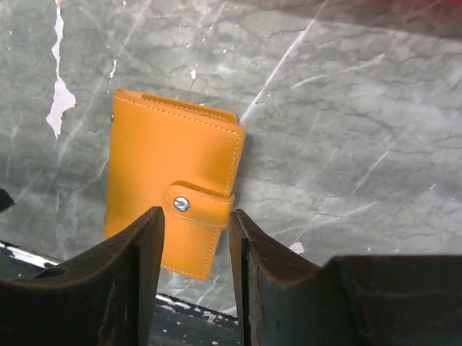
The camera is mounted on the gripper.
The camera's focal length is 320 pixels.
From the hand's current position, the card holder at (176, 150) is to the left.
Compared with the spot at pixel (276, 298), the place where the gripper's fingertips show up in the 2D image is higher.
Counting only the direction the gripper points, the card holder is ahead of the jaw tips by 0.040m.
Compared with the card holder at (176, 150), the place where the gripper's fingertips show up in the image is lower.
